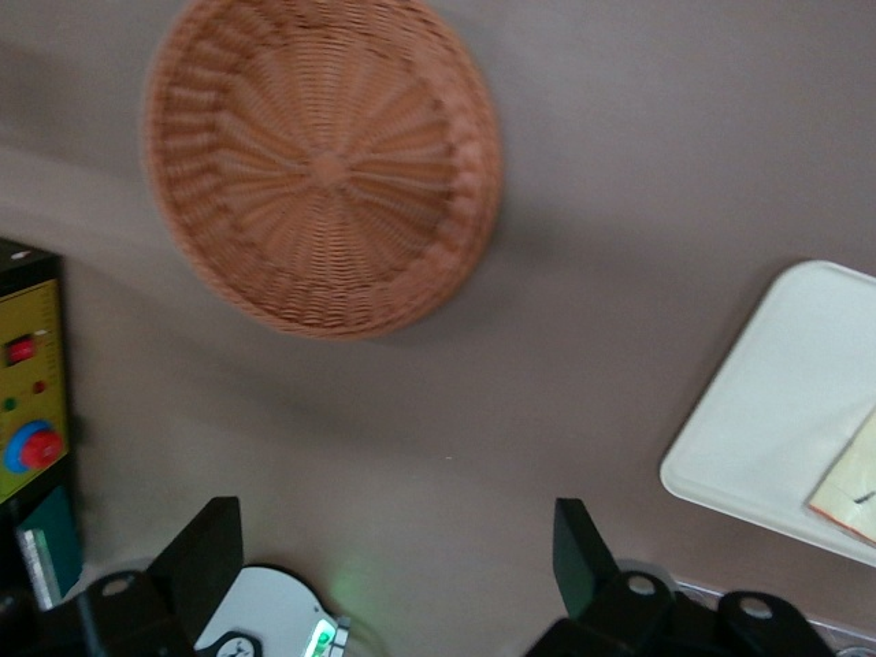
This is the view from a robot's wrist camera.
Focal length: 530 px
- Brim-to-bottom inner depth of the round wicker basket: 0.044 m
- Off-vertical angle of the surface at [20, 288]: 1°
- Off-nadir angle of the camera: 24°
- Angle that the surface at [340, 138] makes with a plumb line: 88°
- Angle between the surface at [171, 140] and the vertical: 26°
